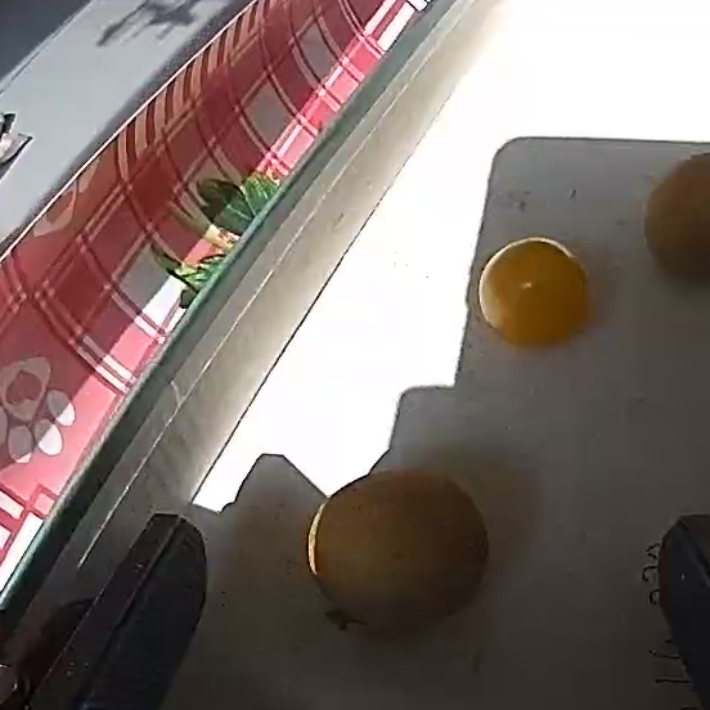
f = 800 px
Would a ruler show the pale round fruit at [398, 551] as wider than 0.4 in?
Yes
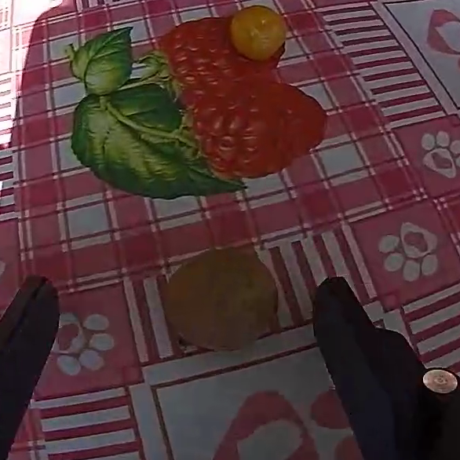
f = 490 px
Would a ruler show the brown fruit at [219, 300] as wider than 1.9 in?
No
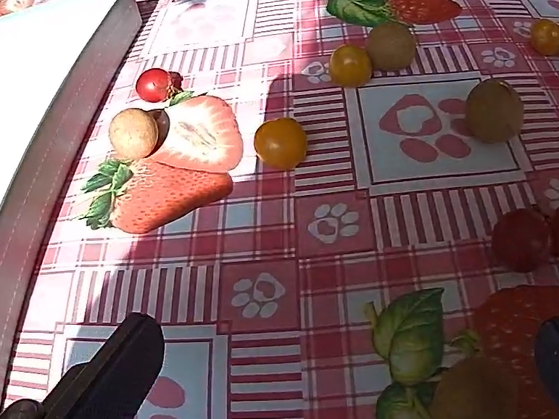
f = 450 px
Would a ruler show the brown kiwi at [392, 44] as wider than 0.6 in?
Yes
